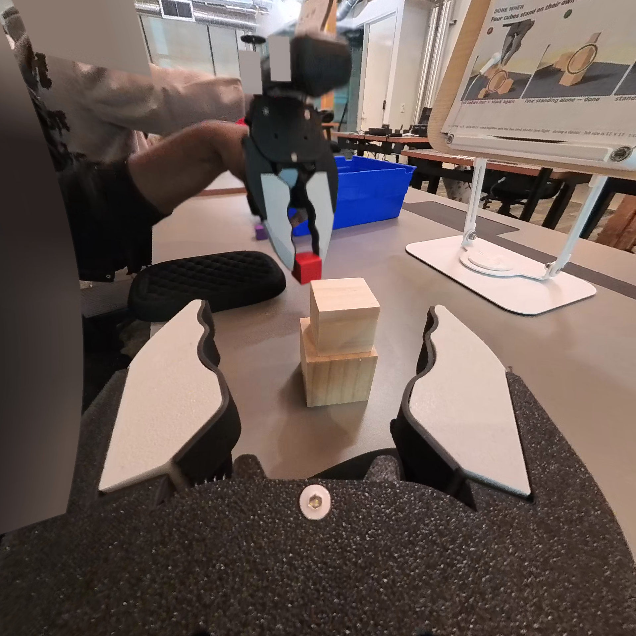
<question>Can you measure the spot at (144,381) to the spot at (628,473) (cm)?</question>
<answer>28.2 cm</answer>
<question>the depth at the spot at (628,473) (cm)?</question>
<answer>17.3 cm</answer>
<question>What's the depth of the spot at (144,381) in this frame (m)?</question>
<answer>0.079 m</answer>
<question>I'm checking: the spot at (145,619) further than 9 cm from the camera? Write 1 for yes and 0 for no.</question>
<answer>0</answer>
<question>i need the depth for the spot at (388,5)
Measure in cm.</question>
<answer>454.1 cm</answer>
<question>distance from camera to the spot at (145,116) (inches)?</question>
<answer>23.5 in</answer>
